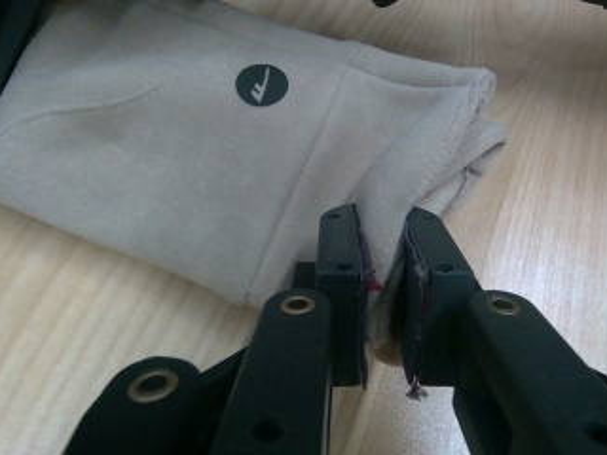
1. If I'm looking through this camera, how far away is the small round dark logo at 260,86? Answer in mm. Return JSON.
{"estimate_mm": 139}
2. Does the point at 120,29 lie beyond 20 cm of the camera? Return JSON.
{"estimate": false}
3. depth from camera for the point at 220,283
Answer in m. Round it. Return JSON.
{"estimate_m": 0.12}
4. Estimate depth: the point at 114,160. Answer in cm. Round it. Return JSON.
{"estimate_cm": 14}
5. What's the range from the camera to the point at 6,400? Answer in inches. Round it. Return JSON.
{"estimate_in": 5}
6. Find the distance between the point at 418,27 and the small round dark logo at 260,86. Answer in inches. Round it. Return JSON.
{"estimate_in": 4}
